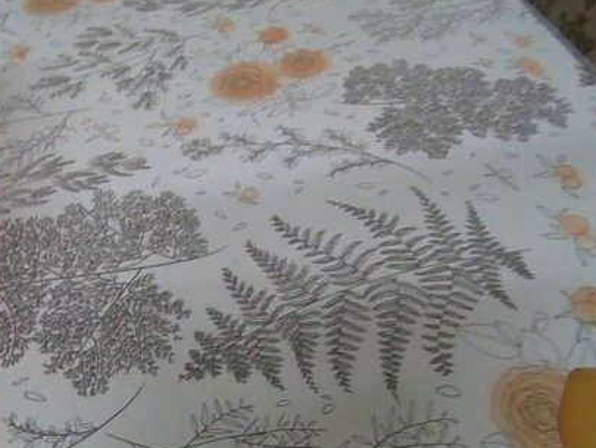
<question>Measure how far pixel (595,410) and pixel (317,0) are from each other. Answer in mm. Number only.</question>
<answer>376</answer>
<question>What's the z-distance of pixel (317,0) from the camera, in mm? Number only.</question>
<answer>412</answer>
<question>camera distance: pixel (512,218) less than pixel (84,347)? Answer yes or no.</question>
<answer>No.</answer>
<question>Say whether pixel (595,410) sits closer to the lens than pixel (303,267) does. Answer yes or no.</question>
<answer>Yes.</answer>
